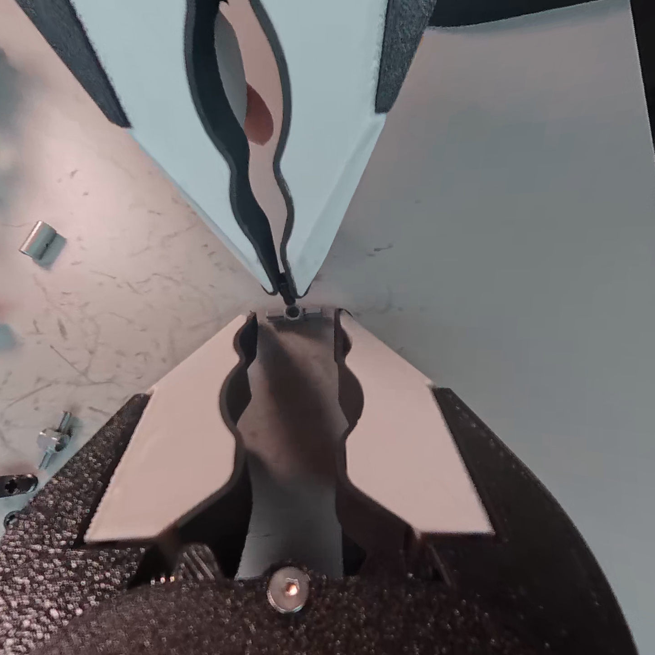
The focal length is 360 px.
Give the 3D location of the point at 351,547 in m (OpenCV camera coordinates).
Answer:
(0.008, 0.082, 0.130)

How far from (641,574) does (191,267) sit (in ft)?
0.688

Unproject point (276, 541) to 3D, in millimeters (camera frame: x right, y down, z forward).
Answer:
(-20, 81, 130)

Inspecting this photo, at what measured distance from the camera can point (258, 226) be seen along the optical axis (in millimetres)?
114

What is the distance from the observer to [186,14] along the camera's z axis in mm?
74

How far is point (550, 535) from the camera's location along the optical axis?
0.063 metres

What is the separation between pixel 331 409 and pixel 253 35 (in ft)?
0.645

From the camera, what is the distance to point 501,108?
0.190 meters

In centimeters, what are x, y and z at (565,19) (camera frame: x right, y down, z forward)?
(11.8, -15.4, 20.6)

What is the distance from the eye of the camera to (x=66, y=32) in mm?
77

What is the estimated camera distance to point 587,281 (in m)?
0.165

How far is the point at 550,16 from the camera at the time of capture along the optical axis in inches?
8.13

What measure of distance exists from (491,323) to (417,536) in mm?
115

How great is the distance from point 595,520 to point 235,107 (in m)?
0.190

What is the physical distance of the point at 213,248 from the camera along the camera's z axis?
0.165 m

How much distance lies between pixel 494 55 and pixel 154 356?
219mm

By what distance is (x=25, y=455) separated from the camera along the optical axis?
135 mm
